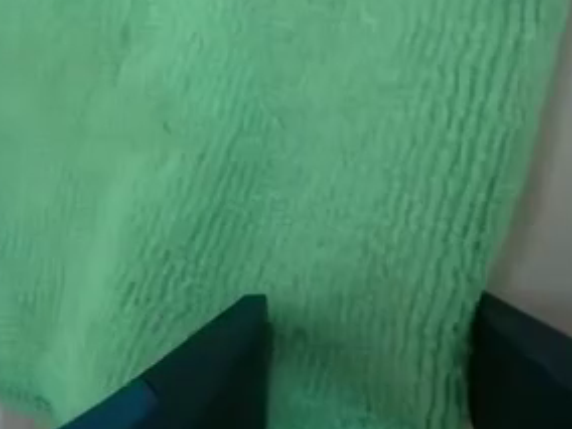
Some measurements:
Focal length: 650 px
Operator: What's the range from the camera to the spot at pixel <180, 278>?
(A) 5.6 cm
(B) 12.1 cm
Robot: B
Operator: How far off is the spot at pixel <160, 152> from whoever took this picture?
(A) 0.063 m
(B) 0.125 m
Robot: B
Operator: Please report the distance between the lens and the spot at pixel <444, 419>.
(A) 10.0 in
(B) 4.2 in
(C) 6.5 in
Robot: B
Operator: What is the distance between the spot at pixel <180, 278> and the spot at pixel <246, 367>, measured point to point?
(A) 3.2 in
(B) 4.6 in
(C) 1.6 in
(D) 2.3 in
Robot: C
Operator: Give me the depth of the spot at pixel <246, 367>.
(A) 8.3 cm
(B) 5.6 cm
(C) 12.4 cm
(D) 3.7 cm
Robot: A
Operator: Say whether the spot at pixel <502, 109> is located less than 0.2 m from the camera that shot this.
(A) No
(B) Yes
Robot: B
